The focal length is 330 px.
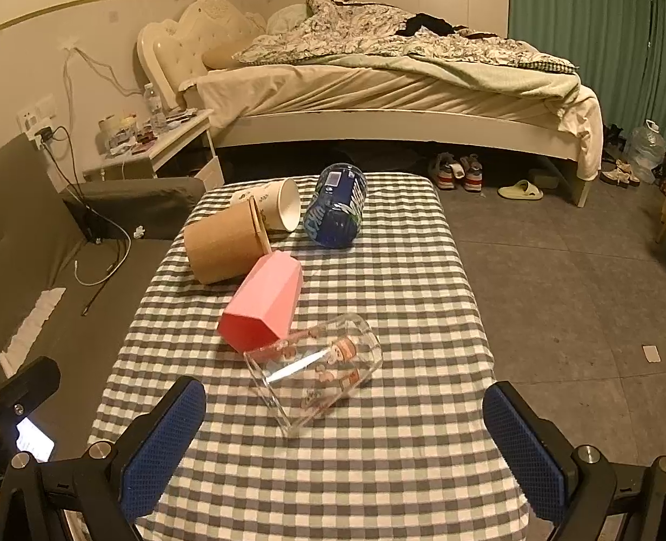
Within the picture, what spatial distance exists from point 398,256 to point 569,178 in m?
1.553

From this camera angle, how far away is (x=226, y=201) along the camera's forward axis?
528 mm

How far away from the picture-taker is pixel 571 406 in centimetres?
66.6

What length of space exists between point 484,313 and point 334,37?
1.424 meters

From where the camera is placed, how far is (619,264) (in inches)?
39.93

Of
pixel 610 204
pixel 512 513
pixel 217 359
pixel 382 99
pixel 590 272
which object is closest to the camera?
pixel 512 513

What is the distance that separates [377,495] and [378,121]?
1.336m

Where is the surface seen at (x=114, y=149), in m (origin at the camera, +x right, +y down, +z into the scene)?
(-0.797, -0.447, 0.965)

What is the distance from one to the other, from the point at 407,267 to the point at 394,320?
78 mm

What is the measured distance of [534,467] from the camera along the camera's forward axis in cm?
6.4

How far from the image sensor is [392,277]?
36.6 centimetres

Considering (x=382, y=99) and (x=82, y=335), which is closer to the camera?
(x=82, y=335)

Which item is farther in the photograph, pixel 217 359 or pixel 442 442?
pixel 217 359

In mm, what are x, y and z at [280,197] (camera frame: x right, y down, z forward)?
(-67, -93, 416)

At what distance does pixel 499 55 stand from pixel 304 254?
1307 mm

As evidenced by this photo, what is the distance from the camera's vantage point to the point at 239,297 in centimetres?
28.3

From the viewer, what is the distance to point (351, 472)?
8.64 inches

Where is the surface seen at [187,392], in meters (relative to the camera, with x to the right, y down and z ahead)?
(-0.046, 0.038, 0.093)

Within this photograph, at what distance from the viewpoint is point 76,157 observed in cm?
94.2

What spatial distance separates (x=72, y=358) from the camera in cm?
55.2

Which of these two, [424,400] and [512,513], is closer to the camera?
[512,513]

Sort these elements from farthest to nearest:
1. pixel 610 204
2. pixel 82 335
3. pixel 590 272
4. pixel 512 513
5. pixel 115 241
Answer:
pixel 610 204, pixel 590 272, pixel 115 241, pixel 82 335, pixel 512 513

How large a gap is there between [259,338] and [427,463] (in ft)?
0.572
